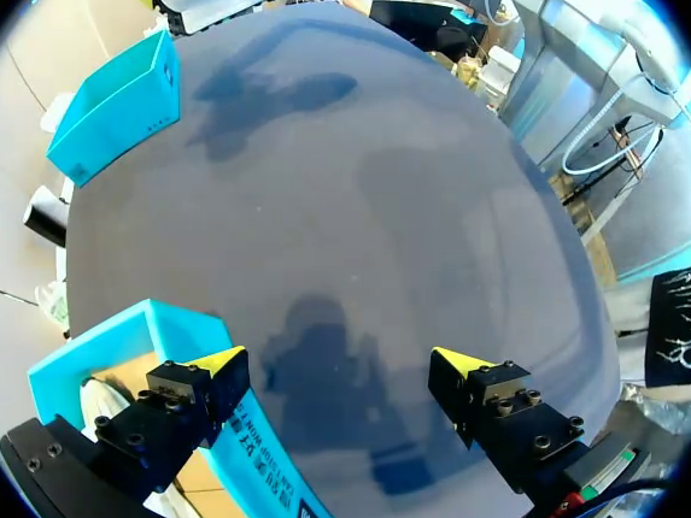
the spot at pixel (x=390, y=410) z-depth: 26.1 centimeters
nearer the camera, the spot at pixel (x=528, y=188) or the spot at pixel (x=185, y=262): the spot at pixel (x=185, y=262)
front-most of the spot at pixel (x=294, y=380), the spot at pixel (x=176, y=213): the spot at pixel (x=294, y=380)
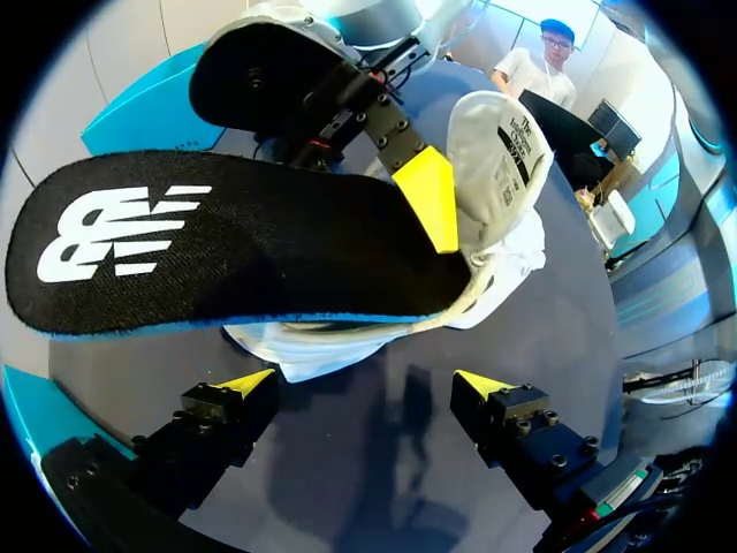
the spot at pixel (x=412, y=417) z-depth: 17.3 centimeters
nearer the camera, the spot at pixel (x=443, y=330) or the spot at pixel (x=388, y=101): the spot at pixel (x=388, y=101)
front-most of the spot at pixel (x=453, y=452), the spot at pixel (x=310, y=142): the spot at pixel (x=310, y=142)
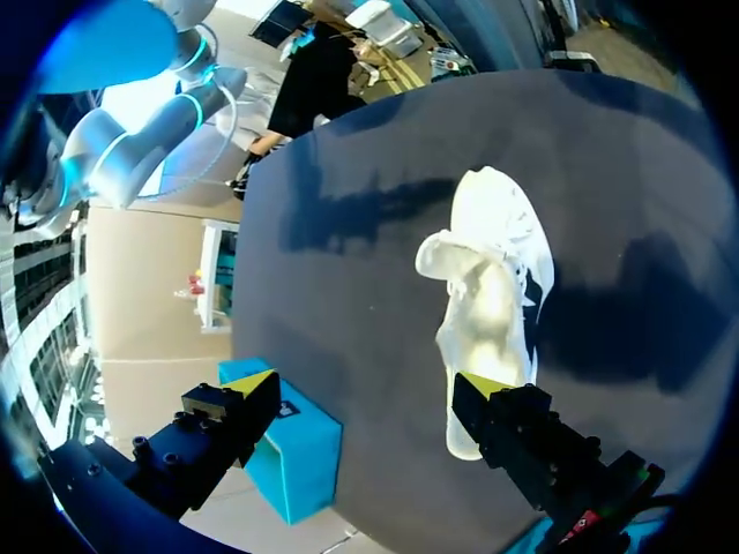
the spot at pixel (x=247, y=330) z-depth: 72.1 centimeters
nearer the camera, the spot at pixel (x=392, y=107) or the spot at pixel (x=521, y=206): the spot at pixel (x=521, y=206)
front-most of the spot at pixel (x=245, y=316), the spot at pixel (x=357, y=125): the spot at pixel (x=357, y=125)
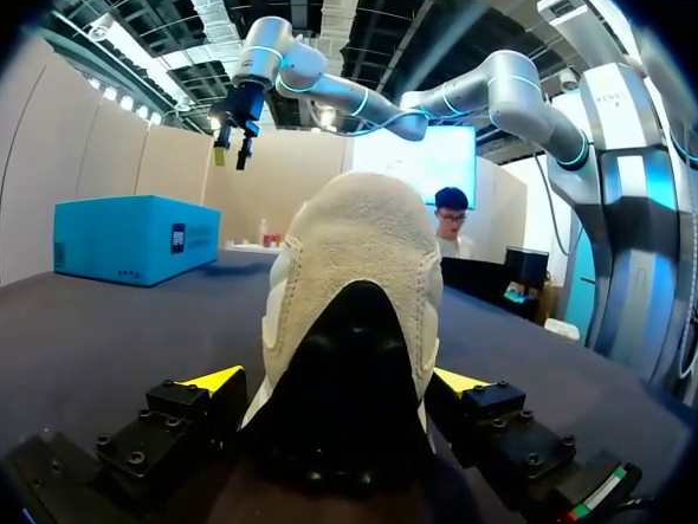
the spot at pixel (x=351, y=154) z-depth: 228.2 centimeters
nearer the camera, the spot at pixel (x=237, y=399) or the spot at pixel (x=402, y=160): the spot at pixel (x=237, y=399)
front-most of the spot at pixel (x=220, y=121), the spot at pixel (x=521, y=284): the spot at pixel (x=220, y=121)
